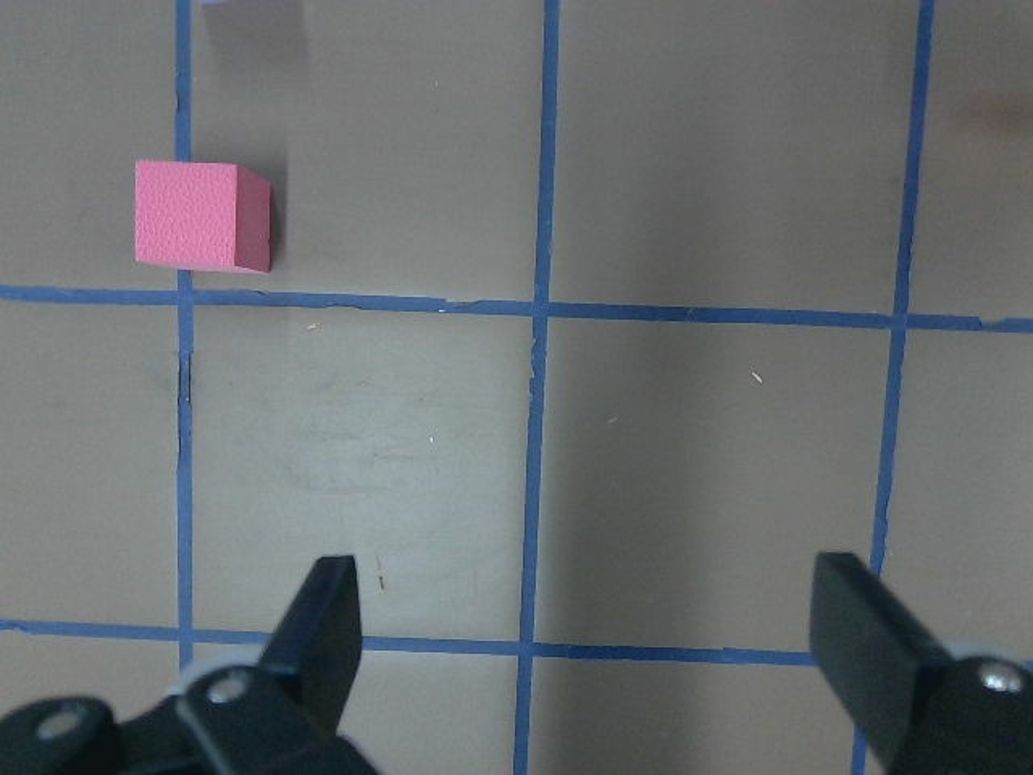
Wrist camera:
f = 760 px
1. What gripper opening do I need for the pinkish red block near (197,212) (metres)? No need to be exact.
0.08m or so.
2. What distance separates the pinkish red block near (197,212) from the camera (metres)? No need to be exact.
The pinkish red block near (197,212) sits about 0.44m away.
